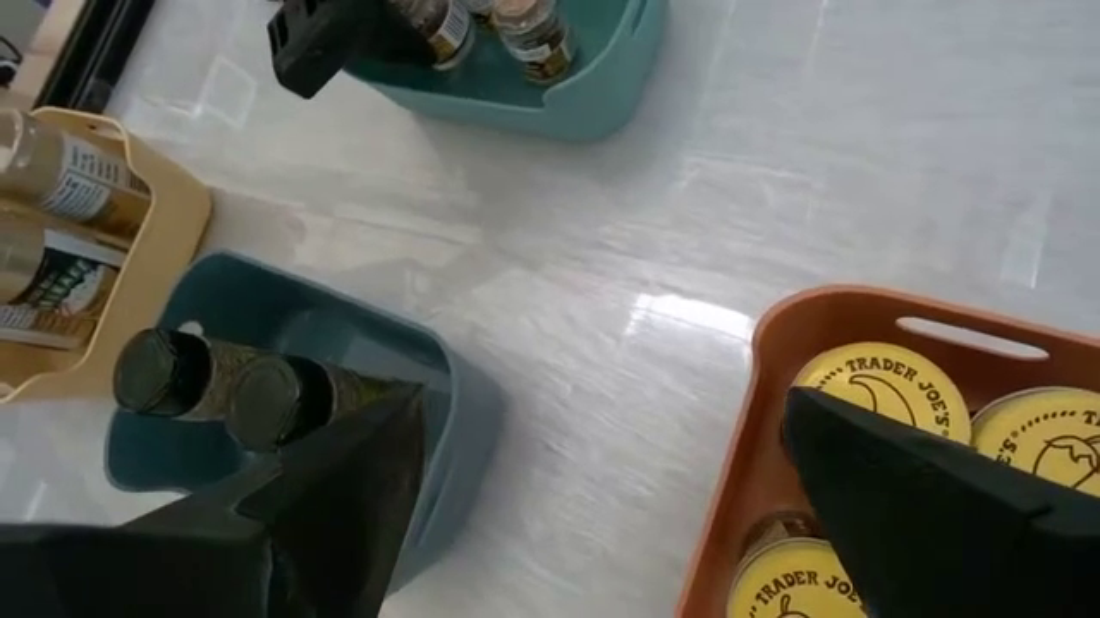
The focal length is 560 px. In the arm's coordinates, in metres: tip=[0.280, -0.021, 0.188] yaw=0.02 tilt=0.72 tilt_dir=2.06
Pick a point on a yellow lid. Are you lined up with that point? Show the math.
Yellow lid: at (880, 376)
Spot straight below the gripper: (719, 442)
Offset right in the picture ≈ 0.060 m
Offset up in the picture ≈ 0.014 m
Picture right, in the arm's axes = (cos(yaw), sin(yaw)) = (cos(0.02), sin(0.02)) = (1.000, 0.020)
Picture up, in the arm's axes = (-sin(yaw), cos(yaw)) = (-0.020, 1.000)
Move = offset right × picture right + offset up × picture up = 0.060 × (1.000, 0.020) + 0.014 × (-0.020, 1.000) = (0.060, 0.015) m
New position = tip + move = (0.280, -0.021) + (0.060, 0.015) = (0.340, -0.006) m
Length of the move = √(0.060² + 0.015²) = 0.062 m
Lined up (within 0.02 m)? 0.062 ≥ 0.02, so no
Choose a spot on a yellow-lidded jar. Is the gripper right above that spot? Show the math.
Yellow-lidded jar: at (1037, 428)
Spot straight below the gripper: (719, 442)
Offset right in the picture ≈ 0.098 m
Offset up in the picture ≈ -0.002 m
Picture right, in the arm's axes = (cos(yaw), sin(yaw)) = (cos(0.02), sin(0.02)) = (1.000, 0.020)
Picture up, in the arm's axes = (-sin(yaw), cos(yaw)) = (-0.020, 1.000)
Move = offset right × picture right + offset up × picture up = 0.098 × (1.000, 0.020) + (-0.002) × (-0.020, 1.000) = (0.098, 0.000) m
New position = tip + move = (0.280, -0.021) + (0.098, 0.000) = (0.378, -0.021) m
Length of the move = √(0.098² + 0.000²) = 0.098 m
Lined up (within 0.02 m)? 0.098 ≥ 0.02, so no
